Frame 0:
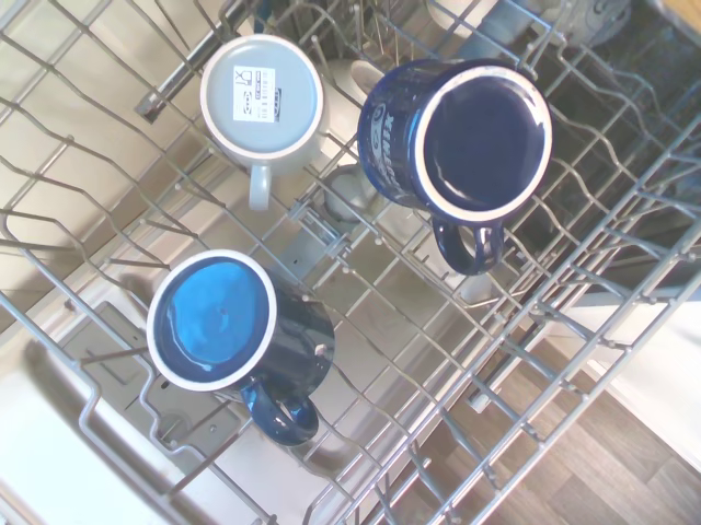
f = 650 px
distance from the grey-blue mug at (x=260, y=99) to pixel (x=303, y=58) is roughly 3.6 centimeters
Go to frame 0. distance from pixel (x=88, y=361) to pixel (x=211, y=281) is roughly 8.0 centimeters
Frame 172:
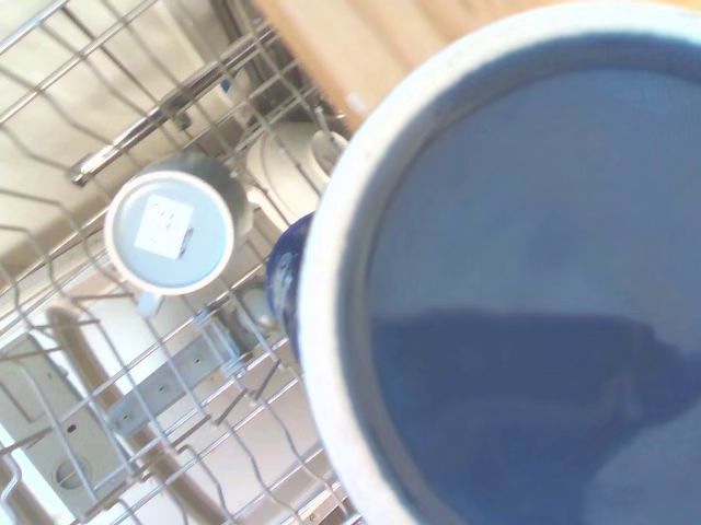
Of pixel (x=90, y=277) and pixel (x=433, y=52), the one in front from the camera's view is pixel (x=433, y=52).
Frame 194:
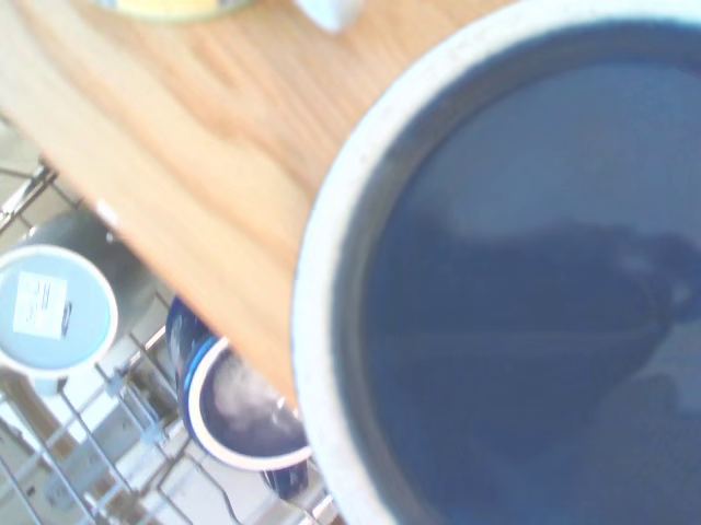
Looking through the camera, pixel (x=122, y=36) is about 17.5 centimeters away.
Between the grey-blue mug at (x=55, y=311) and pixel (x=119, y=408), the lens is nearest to the grey-blue mug at (x=55, y=311).
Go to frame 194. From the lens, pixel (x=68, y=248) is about 36.2 centimeters away.
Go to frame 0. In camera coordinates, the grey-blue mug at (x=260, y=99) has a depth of 41.1 centimeters.
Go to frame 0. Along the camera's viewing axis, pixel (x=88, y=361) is 36.4 centimeters out.
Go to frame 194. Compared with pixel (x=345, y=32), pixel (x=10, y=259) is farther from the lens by 18.2 centimeters.
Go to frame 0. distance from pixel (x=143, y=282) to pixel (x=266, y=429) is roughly 44.9 centimeters
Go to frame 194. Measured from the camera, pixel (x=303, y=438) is 35.4 centimeters away.
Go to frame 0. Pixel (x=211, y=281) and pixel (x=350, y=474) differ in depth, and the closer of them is pixel (x=211, y=281).
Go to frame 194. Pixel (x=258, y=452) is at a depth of 35.0 centimeters.
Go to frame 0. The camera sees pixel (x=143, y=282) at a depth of 77.0 centimeters.
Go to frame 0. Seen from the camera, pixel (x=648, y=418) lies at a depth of 101.6 centimeters.
